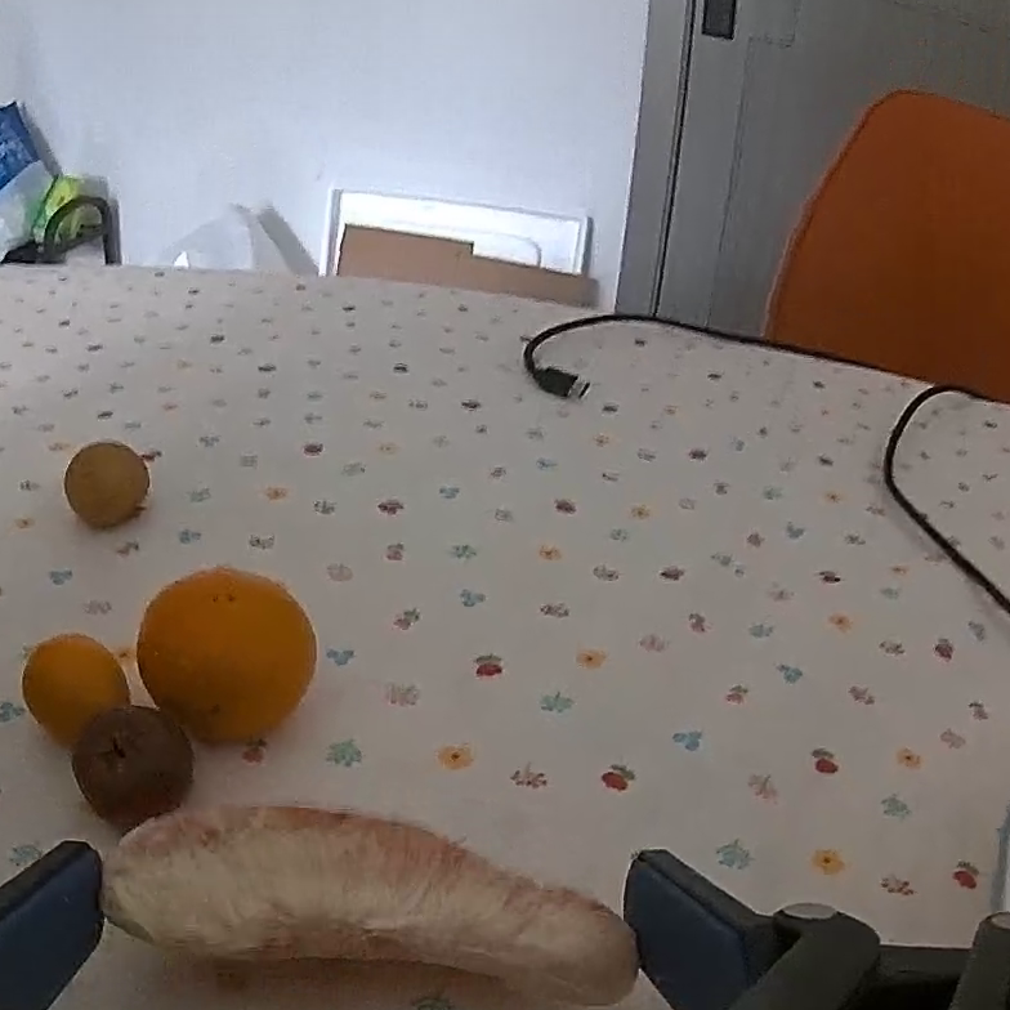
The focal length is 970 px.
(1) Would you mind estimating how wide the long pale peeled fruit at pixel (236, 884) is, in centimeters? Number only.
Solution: 1.9
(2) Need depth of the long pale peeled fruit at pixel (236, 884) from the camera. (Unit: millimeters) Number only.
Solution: 119
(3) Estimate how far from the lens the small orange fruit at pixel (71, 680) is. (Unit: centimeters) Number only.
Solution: 20.2
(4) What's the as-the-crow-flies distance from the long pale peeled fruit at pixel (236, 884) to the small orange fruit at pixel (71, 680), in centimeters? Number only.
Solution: 9.8
